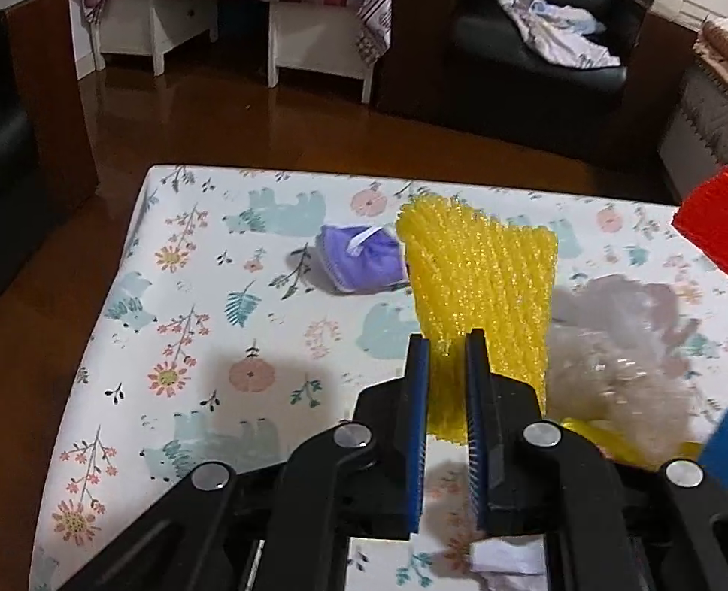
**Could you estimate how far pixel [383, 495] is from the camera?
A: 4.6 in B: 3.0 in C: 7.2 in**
B

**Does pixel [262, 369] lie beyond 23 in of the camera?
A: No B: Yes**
A

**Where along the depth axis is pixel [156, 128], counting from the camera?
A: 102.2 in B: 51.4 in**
B

